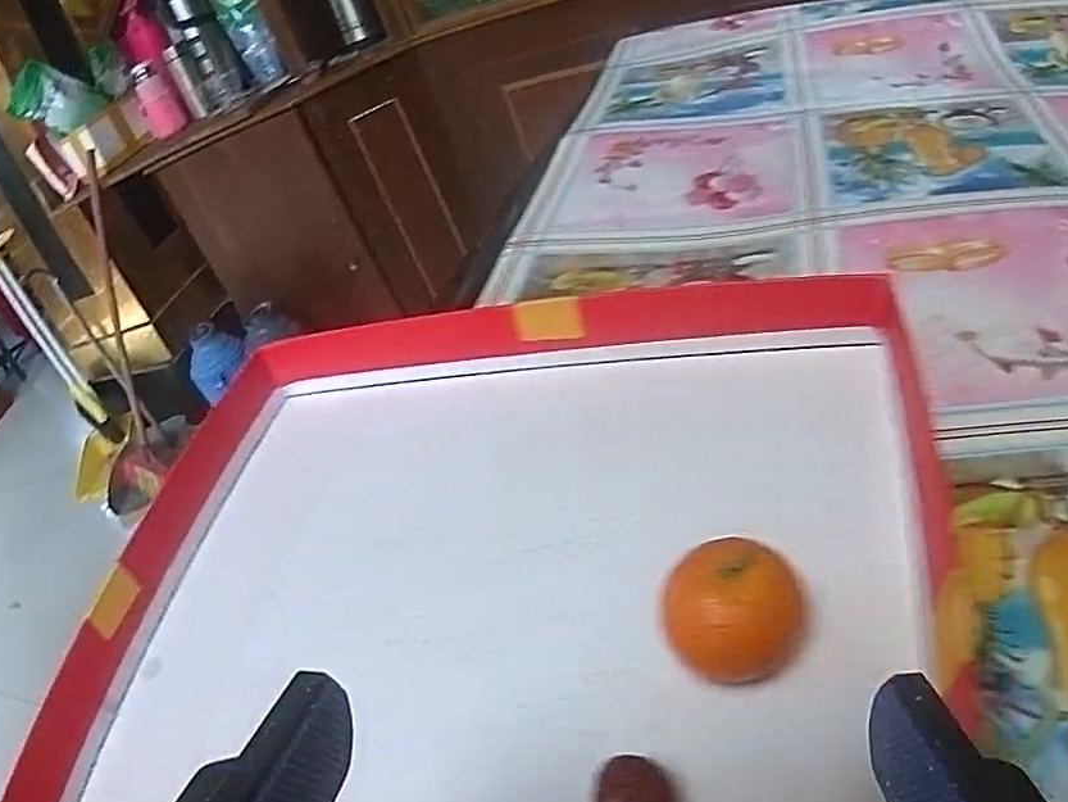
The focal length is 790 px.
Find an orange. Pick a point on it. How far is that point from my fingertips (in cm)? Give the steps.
Where the fingertips would meet: pixel (609, 675), depth ≈ 13.1 cm
Orange: pixel (730, 598), depth ≈ 17.5 cm
Ahead = object depth − fingertip depth = 17.5 − 13.1 = 4.4 cm
Right of the fingertips ≈ 2.7 cm
Down from the fingertips ≈ -0.6 cm
Distance = √(ahead² + right² + down²) = √(4.4² + 2.7² + (-0.6)²) = 5.2 cm
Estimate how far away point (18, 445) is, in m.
2.416
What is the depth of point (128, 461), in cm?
179.2
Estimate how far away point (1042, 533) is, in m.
0.199
